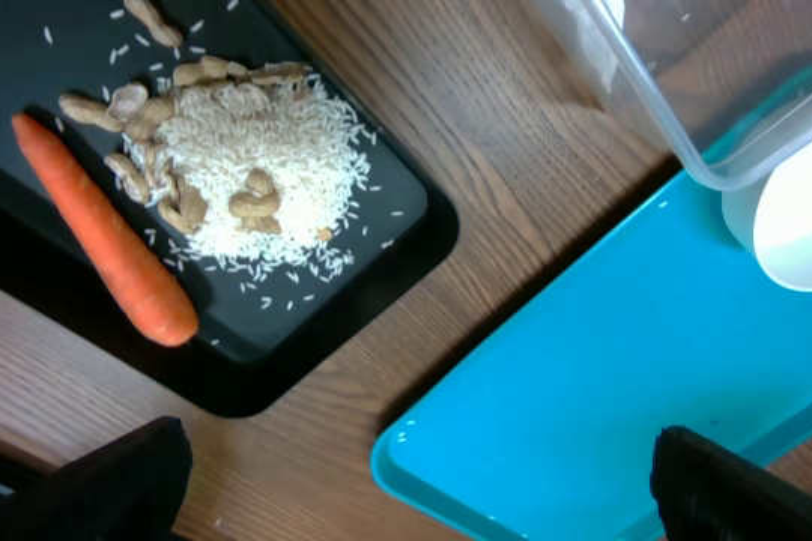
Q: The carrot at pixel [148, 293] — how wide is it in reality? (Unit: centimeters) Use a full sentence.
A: A grasp on the carrot at pixel [148, 293] requires a jaw opening of about 2.2 centimeters.
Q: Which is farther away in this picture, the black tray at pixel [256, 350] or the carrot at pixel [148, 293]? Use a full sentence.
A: When the black tray at pixel [256, 350] and the carrot at pixel [148, 293] are compared by camera distance, the farther is the black tray.
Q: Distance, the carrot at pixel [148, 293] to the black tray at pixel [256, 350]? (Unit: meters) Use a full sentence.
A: The distance of the carrot at pixel [148, 293] from the black tray at pixel [256, 350] is about 0.081 meters.
